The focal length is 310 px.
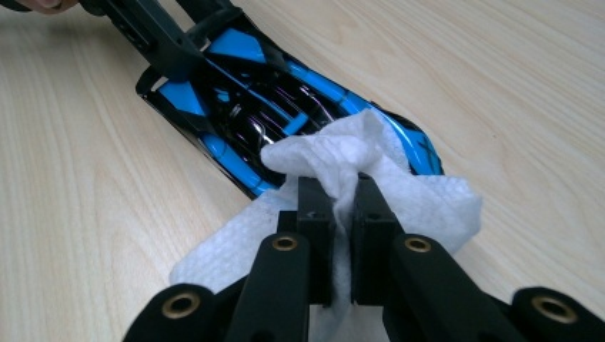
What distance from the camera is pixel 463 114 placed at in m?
0.17

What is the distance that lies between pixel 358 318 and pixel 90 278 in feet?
0.37

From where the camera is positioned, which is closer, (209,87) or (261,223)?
(261,223)

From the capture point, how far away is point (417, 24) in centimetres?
22.1

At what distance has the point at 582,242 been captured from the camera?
5.19 inches

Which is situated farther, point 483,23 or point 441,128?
point 483,23

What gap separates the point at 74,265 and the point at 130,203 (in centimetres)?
3.4

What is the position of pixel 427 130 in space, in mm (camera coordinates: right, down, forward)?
(68, -22, 168)

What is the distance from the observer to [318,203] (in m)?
0.08

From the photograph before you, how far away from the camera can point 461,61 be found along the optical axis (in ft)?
0.65

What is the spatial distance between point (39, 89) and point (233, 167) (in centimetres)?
15.3

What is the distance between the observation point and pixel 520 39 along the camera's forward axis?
20.9 centimetres

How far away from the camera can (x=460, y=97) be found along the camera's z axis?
180 mm

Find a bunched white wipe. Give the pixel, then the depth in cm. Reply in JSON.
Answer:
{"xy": [336, 161], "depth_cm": 9.3}

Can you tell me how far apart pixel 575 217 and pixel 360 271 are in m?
0.13

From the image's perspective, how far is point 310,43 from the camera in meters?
0.21

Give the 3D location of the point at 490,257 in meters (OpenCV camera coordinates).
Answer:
(0.079, 0.036, 0.130)
